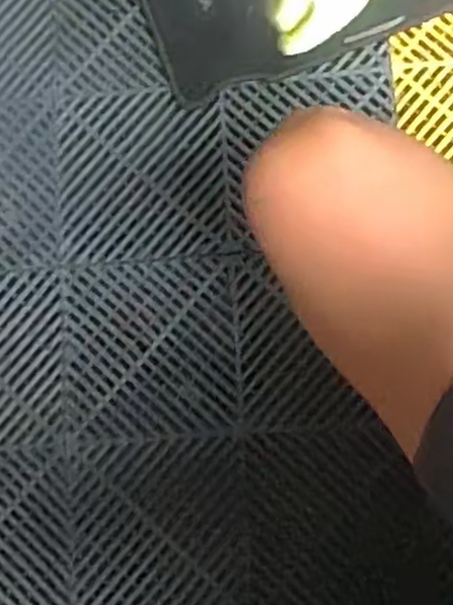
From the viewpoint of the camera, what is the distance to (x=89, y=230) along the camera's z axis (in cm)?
88.6

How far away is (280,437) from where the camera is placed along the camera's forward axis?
85.1cm

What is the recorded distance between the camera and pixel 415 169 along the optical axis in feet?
1.555

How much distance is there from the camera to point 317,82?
0.845 m

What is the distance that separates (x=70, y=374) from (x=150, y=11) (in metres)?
0.435

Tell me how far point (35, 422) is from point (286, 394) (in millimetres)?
293

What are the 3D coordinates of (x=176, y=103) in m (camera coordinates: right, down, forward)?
(-0.059, -0.235, 0.862)

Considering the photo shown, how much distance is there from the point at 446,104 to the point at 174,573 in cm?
61.1

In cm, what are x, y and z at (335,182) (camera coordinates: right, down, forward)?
(7.1, -7.9, 48.0)

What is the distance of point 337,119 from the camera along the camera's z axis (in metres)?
0.489

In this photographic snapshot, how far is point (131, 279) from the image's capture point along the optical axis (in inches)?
34.48

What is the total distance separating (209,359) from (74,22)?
0.434 meters

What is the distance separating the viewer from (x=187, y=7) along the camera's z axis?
33.47 inches

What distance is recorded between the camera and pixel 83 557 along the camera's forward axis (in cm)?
87.3

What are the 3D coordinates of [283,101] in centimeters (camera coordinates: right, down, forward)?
(6.7, -23.5, 85.0)

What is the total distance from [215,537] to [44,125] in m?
0.516

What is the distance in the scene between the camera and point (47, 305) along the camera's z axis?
89.4 centimetres

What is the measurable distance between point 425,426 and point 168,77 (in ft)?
1.774
